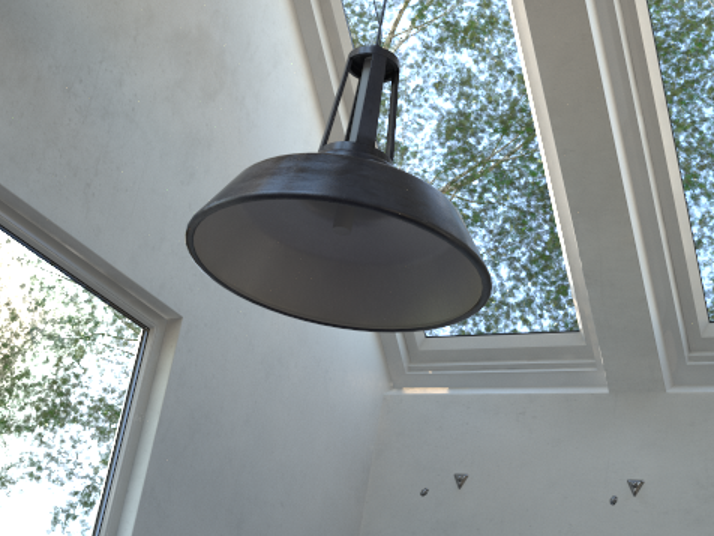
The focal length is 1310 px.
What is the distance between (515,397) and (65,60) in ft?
6.44

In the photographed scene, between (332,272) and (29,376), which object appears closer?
(332,272)

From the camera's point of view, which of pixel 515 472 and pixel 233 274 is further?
pixel 515 472

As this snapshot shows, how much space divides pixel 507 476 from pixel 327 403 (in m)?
0.63

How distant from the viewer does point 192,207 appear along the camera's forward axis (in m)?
3.90

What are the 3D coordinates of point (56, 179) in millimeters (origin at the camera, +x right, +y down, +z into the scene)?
(-789, -234, 3388)

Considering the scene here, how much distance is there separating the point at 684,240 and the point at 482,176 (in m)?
0.68

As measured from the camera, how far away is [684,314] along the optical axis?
4343 mm

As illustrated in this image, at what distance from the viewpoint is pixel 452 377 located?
475 centimetres

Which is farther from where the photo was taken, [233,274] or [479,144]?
[479,144]

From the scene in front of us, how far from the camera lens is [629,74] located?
4.09m

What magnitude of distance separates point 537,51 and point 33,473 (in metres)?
1.97

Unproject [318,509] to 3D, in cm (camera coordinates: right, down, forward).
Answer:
(-14, 80, 437)

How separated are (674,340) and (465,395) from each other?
73cm

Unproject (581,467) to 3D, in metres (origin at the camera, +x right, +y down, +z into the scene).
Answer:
(0.69, 0.63, 4.33)

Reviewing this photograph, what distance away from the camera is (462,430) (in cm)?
459

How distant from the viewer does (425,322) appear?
1996 millimetres

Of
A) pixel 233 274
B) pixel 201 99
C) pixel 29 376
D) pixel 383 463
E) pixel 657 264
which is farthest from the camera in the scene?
pixel 383 463

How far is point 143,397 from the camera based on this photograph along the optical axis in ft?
12.2

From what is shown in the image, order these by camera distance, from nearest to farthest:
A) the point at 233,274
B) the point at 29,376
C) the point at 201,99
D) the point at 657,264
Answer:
the point at 233,274 < the point at 29,376 < the point at 201,99 < the point at 657,264

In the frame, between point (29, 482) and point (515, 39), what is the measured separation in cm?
210

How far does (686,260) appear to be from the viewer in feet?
14.0

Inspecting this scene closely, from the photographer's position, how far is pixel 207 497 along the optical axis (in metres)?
3.85
